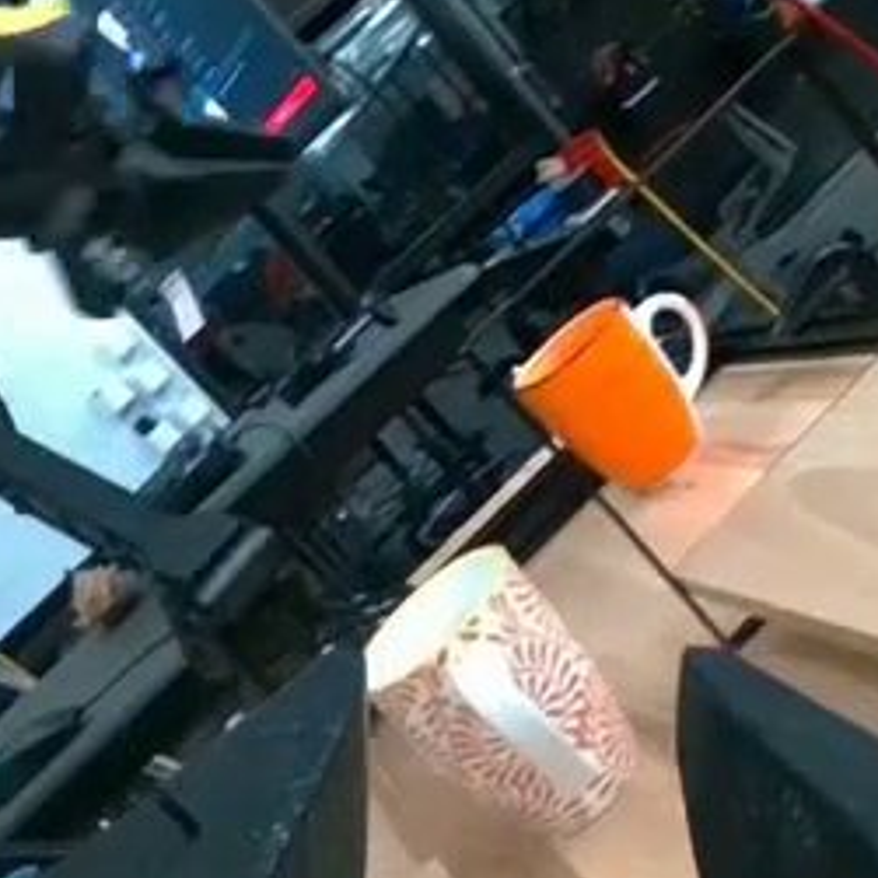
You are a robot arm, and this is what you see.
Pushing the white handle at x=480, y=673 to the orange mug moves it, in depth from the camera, farther
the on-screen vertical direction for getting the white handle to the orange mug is up
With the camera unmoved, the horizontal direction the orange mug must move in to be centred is left.
